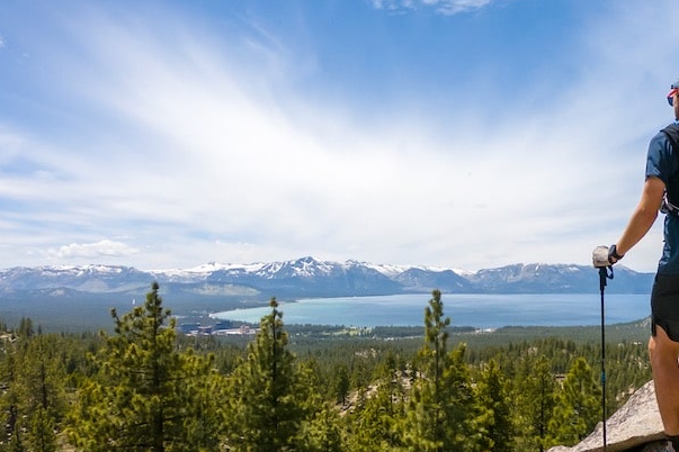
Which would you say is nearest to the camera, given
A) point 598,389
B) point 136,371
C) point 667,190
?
point 667,190

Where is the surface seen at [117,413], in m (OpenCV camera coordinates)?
(-6.66, 5.97, 20.67)

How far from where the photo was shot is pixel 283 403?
22133 mm

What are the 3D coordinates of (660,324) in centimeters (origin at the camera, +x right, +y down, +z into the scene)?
(315, 97, 559)

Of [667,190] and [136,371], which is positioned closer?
[667,190]

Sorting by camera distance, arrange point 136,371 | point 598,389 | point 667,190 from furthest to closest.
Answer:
point 598,389 > point 136,371 > point 667,190

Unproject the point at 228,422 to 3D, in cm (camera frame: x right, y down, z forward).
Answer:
(-399, 756, 2428)

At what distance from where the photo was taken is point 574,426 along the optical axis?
1091 inches

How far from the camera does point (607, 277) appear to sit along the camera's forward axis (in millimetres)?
5985

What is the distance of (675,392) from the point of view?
5.58 m

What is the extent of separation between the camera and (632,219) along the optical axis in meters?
5.32

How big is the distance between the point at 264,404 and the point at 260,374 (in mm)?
1037

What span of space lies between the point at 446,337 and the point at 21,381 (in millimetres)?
79537

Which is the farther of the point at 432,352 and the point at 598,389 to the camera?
the point at 598,389

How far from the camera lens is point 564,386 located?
30727 mm

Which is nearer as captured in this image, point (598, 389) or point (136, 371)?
point (136, 371)

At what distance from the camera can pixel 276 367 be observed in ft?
74.0

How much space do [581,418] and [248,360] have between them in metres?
16.4

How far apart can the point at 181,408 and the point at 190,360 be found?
7.63 ft

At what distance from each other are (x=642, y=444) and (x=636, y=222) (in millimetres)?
3559

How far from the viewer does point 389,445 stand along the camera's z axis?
3354 centimetres

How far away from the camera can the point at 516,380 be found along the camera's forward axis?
5389cm

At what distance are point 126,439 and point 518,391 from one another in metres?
30.8
